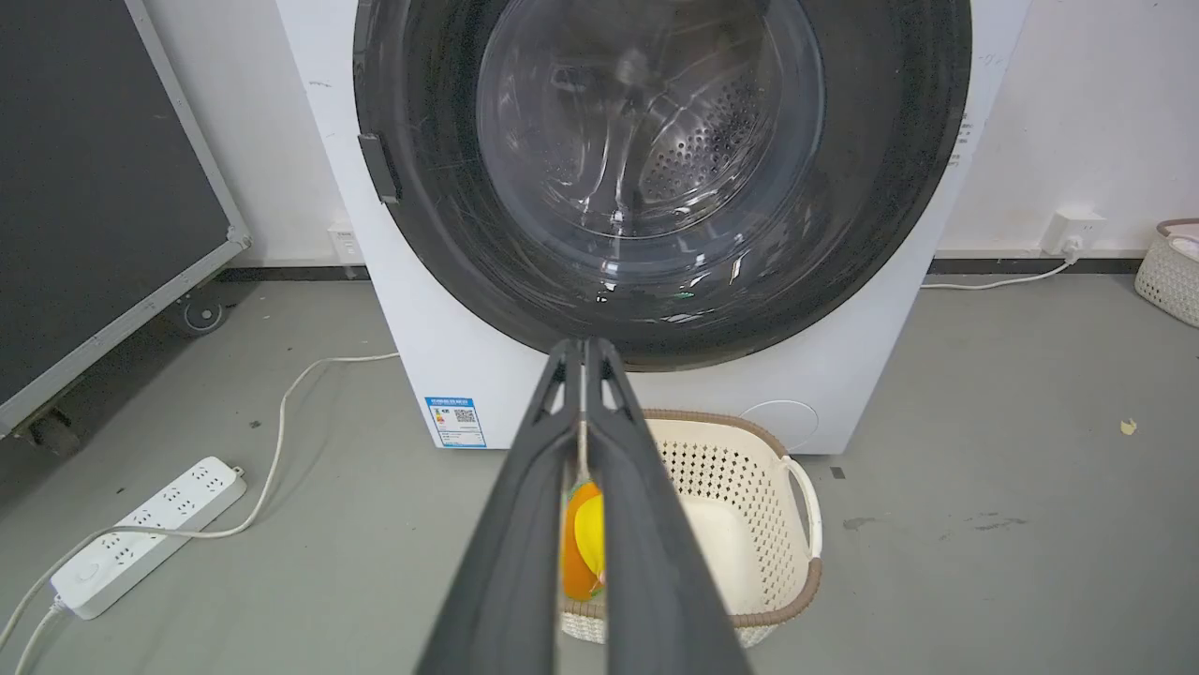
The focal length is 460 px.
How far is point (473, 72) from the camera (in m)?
0.396
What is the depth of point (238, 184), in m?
1.063
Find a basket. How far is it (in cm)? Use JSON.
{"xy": [731, 467], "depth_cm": 58.8}
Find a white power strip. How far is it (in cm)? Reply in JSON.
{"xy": [123, 556], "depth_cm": 59.3}
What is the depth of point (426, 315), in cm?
54.4
